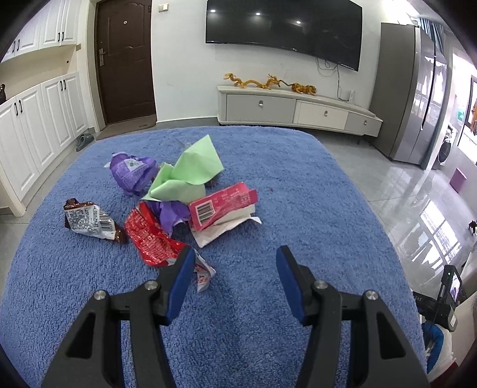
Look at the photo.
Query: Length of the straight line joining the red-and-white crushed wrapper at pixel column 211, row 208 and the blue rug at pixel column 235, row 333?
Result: 0.117 metres.
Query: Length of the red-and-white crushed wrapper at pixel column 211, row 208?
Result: 0.068 metres.
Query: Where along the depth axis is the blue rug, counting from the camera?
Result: 0.114 metres.
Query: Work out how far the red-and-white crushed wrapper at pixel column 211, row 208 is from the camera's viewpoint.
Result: 0.179 metres.
